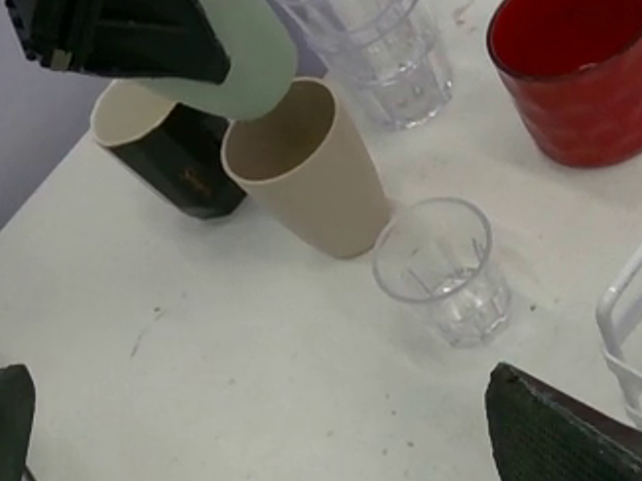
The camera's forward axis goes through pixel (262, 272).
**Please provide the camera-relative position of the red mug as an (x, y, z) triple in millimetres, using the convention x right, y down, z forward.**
(196, -138, 454)

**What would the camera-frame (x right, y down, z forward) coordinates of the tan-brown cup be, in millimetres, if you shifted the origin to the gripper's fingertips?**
(46, -70, 298)

